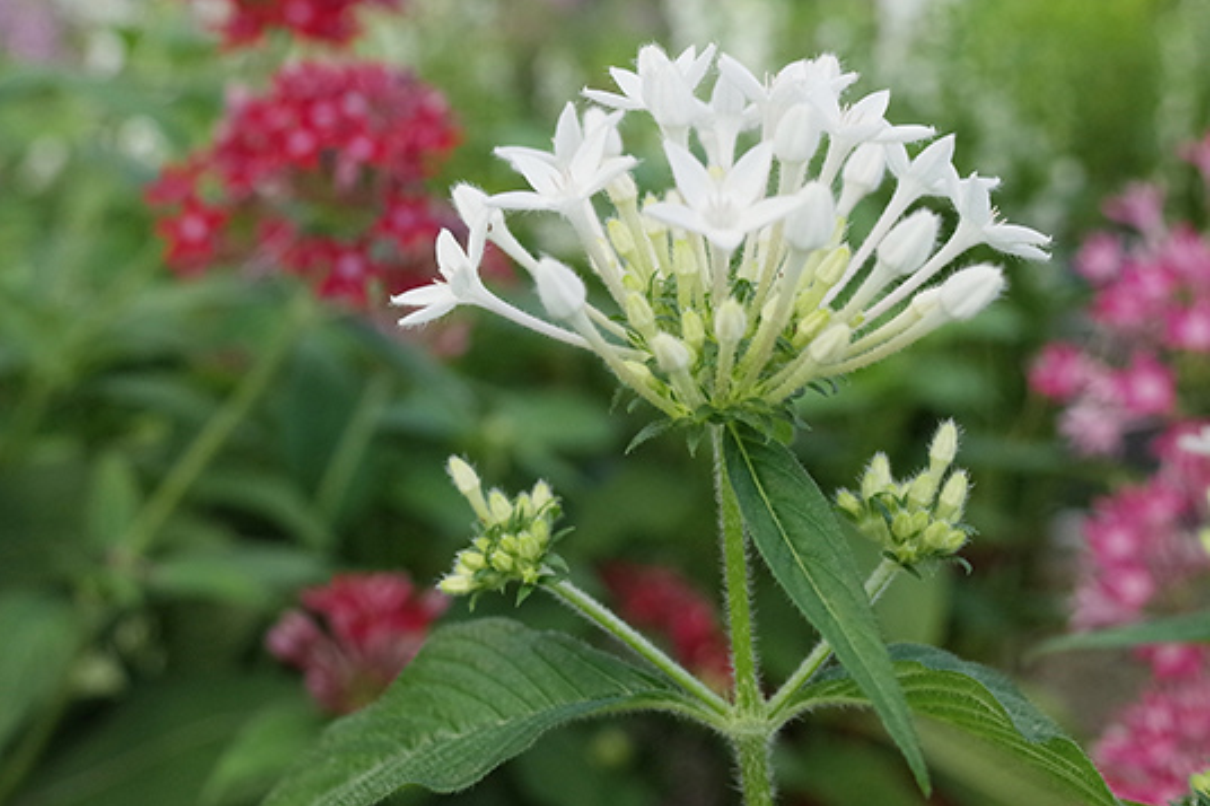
The longest side of the white pentas bloom at column 734, row 233 is approximately 8.5 centimeters.
The white pentas bloom at column 734, row 233 has a depth from the camera of 36.7 centimeters.
